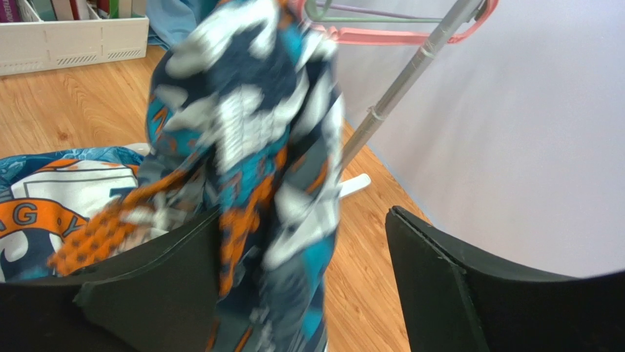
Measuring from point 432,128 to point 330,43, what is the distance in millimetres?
638

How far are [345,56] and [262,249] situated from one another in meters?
0.729

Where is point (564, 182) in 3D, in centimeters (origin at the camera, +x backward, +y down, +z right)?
(-57.7, 1.3, 47.5)

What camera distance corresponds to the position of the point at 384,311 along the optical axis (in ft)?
1.890

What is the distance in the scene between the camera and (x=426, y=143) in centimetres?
72.6

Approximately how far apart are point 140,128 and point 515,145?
0.700m

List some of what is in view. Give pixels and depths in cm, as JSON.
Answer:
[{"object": "shorts", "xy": [249, 132], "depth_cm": 11.5}]

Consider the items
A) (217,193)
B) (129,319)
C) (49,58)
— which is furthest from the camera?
(49,58)

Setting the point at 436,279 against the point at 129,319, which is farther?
the point at 436,279

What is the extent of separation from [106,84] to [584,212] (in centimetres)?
90.3

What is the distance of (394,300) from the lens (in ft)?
1.971

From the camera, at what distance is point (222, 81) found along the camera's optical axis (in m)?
0.104

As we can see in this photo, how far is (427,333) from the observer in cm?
9.8

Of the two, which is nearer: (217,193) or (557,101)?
(217,193)

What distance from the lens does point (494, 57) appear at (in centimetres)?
58.4

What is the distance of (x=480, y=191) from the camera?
2.233 feet

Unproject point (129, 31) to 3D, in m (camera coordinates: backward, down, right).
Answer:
(-0.570, -0.262, -0.328)

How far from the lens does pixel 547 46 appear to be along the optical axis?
53.2 cm
